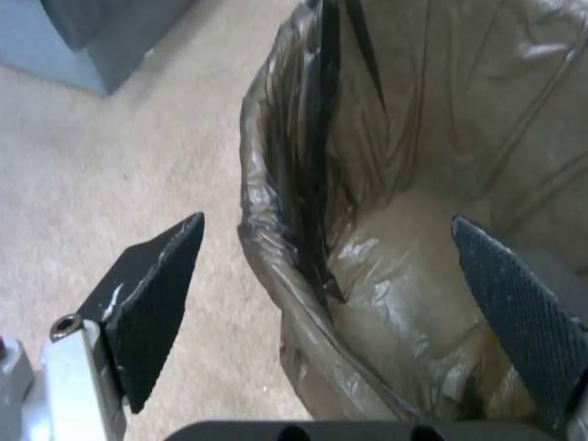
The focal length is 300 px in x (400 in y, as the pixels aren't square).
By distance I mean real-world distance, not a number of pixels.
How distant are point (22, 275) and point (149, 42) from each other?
1.254 feet

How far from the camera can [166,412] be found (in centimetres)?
30.6

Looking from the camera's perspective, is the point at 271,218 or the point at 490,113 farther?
the point at 490,113

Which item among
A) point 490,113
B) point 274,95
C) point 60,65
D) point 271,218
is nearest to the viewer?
point 271,218

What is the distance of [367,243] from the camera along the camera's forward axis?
13.99 inches

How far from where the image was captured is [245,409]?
305mm

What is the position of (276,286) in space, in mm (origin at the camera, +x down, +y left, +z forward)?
(18, 7, 111)

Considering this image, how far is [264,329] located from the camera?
1.124ft

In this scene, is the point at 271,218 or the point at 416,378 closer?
the point at 271,218

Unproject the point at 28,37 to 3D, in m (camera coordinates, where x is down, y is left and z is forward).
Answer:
(-0.229, 0.440, 0.494)

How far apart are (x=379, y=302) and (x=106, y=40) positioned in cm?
51.9

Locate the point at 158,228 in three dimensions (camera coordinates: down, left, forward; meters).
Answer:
(0.005, 0.187, 0.411)

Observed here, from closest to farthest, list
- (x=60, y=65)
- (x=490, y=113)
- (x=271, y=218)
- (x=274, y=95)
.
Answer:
(x=271, y=218), (x=274, y=95), (x=490, y=113), (x=60, y=65)

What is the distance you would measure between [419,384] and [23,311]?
1.516ft

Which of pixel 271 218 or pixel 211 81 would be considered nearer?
pixel 271 218

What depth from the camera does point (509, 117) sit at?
0.230 metres

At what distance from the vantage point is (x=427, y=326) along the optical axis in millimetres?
333

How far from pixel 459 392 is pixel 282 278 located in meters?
0.285

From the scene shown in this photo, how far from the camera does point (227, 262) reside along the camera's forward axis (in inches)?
15.11

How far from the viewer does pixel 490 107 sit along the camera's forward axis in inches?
9.32

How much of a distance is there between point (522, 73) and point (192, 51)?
55.6 centimetres

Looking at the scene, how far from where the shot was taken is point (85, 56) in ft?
1.562

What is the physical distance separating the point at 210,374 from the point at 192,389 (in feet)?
0.069
